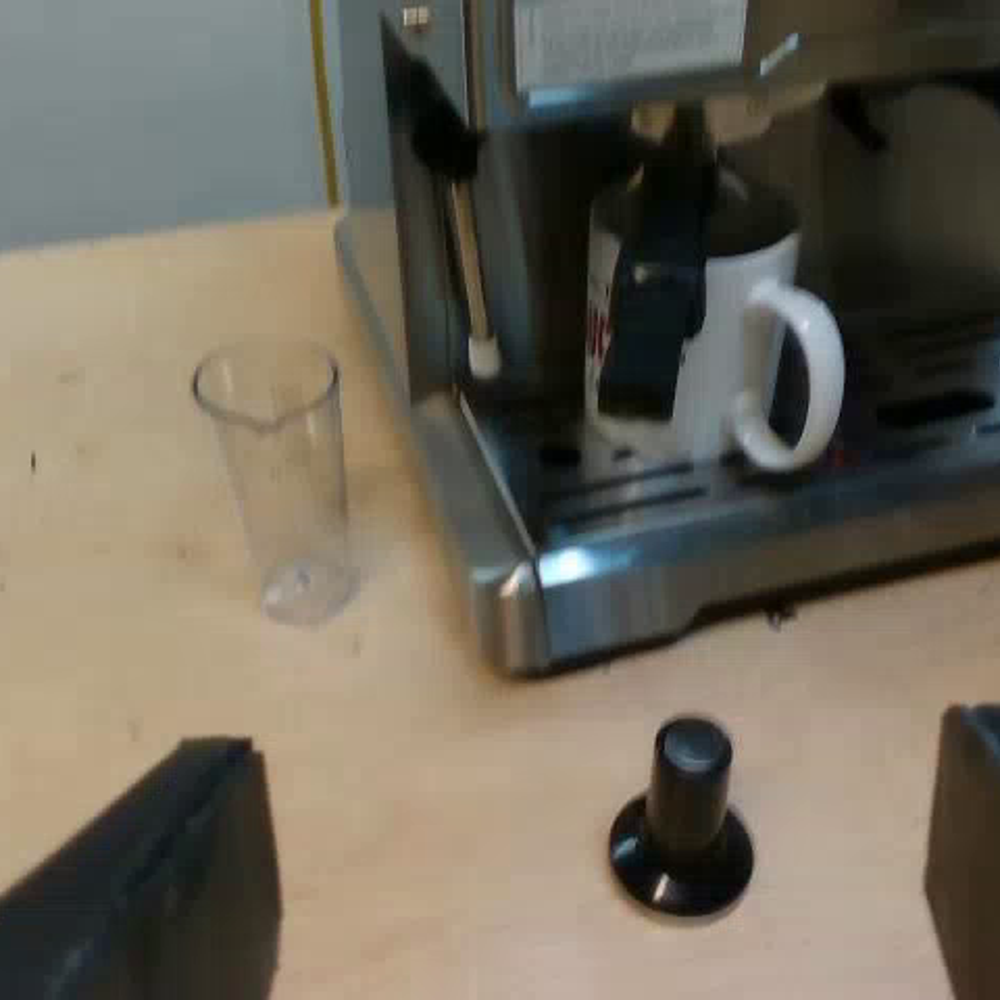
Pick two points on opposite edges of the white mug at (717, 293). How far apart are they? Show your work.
Physical size ≈ 11.2 cm
Endpoints: (711, 458), (722, 171)
Apparent size = √((722 - 711)² + (458 - 171)²) = 287 px
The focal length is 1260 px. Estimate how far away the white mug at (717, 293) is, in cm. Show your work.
Depth = focal length × physical size / apparent size = 1260 × 11.2 / 287 = 49.2 cm
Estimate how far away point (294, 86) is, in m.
1.12
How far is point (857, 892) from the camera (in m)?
0.43
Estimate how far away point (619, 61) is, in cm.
35.7
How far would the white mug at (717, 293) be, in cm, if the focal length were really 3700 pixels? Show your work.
Depth = focal length × physical size / apparent size = 3700 × 11.2 / 287 = 144.4 cm
